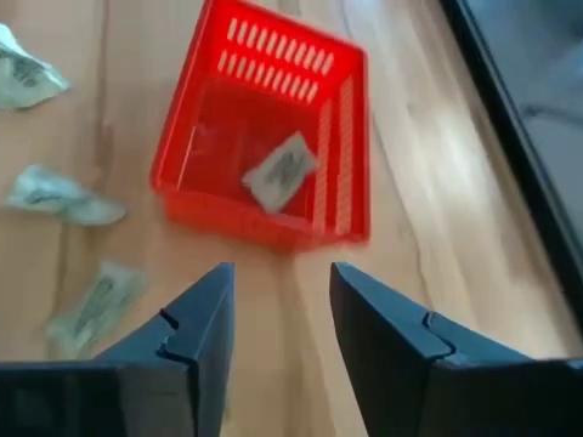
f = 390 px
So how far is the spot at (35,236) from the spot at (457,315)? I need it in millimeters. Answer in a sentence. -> The straight-line distance between the spot at (35,236) and the spot at (457,315) is 266 mm.
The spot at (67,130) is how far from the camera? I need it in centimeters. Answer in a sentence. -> From where the picture was taken, the spot at (67,130) is about 22.6 cm away.
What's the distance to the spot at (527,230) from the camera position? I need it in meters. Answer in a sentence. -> Looking through the camera, the spot at (527,230) is about 0.346 m away.
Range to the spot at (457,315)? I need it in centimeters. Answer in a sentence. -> The camera sees the spot at (457,315) at a depth of 28.0 cm.
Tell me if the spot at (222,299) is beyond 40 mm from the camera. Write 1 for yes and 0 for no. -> 1
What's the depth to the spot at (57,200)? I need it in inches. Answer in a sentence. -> The distance between the lens and the spot at (57,200) is 7.8 in.
